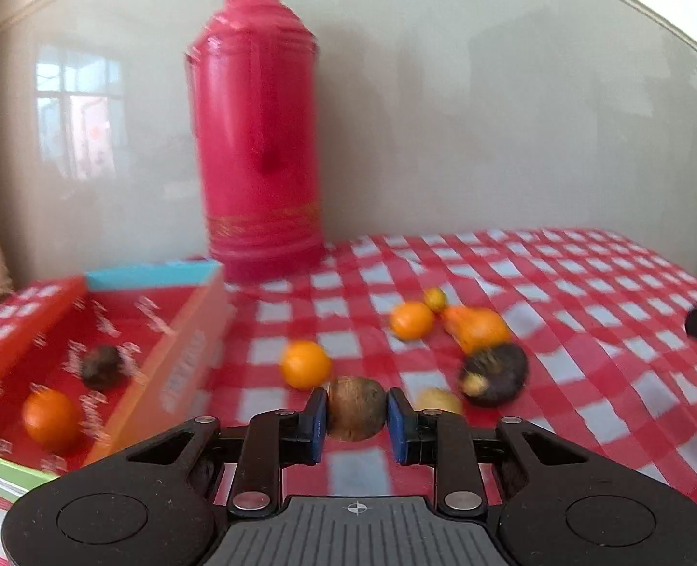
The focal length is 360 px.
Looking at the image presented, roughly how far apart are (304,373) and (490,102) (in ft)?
1.694

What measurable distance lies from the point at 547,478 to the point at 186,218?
0.562 m

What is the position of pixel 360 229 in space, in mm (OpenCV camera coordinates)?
(19, -83, 562)

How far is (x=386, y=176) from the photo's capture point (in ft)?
1.755

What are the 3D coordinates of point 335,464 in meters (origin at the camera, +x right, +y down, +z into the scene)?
(-0.008, 0.101, 0.183)

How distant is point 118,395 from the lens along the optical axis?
8.90 inches

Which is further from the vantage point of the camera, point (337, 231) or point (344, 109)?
point (337, 231)

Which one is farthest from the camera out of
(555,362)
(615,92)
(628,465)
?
(615,92)

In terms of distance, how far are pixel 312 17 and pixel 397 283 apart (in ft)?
1.351

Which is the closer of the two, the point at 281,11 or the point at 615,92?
the point at 281,11

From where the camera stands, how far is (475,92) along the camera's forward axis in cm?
49.4

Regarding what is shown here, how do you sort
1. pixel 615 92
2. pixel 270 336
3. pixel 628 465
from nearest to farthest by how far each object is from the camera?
pixel 628 465 < pixel 270 336 < pixel 615 92

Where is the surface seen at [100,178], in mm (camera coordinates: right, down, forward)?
(-401, -178, 466)

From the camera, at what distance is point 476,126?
20.34 inches

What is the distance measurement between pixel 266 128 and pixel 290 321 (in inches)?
7.72

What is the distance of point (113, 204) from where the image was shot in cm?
48.6

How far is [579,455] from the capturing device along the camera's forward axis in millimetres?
67

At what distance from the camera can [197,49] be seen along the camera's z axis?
313 mm

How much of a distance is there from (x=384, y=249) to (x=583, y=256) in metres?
0.308

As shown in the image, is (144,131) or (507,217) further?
(507,217)

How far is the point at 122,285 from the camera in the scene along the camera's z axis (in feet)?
1.042

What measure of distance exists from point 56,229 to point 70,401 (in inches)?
18.72

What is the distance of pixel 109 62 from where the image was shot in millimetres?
395
